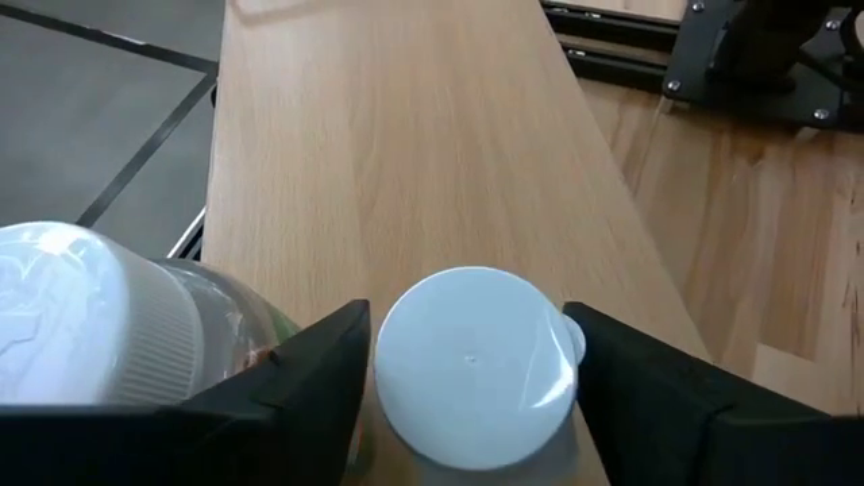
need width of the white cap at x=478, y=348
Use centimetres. 3.6
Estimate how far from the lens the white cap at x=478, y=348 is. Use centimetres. 7.6
